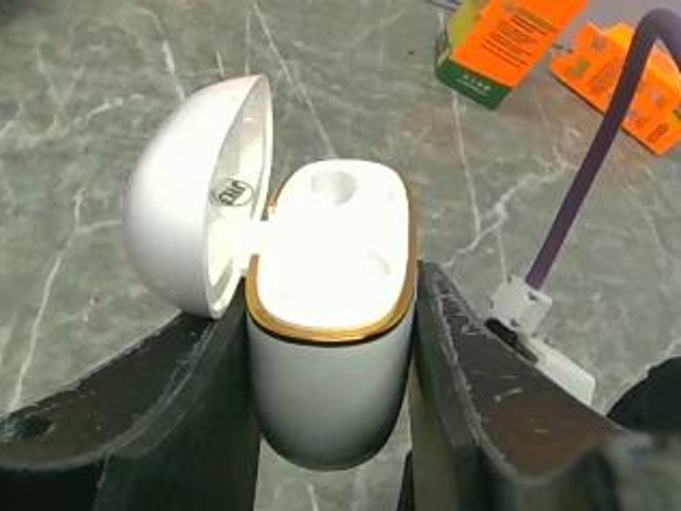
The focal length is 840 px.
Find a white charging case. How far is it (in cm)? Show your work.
Location: (329, 263)
Edges: (178, 108), (402, 396)
Apparent size = √((402 − 178)² + (396 − 108)²) = 365 px
Real size ≈ 5.1 cm
Depth = focal length × real size / apparent size = 840 × 5.1 / 365 = 11.7 cm
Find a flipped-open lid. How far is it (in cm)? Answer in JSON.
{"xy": [200, 177], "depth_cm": 10.8}
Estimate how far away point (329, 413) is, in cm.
11.3
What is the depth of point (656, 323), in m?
0.698
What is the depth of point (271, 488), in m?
0.411
